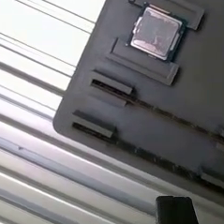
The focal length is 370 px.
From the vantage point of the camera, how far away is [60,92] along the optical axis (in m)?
0.31

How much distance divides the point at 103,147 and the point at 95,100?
0.04m

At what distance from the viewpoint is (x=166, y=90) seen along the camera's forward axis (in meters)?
0.29

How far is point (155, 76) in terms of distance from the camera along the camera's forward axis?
28.4cm

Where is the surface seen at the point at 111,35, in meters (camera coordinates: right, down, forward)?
(0.000, -0.061, 0.292)

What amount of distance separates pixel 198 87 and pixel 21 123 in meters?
0.15

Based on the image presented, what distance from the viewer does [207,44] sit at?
0.941ft

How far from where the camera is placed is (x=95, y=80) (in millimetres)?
281

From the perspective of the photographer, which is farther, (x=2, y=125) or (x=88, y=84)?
(x=2, y=125)

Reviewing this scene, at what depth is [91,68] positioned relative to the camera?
0.30 meters

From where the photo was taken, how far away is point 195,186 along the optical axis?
300mm

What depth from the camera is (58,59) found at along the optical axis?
0.31m

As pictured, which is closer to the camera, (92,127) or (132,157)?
(92,127)

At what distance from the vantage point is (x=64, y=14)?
0.995 ft

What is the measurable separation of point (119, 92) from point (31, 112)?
0.08 metres

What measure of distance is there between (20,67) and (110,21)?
0.276 feet

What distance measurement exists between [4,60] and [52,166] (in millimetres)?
96

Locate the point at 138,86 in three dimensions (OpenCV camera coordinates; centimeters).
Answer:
(2.1, -2.0, 29.4)

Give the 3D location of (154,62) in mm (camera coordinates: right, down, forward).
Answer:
(33, -39, 285)

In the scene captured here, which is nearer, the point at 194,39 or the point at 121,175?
the point at 194,39

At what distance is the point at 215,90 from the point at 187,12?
0.07 metres
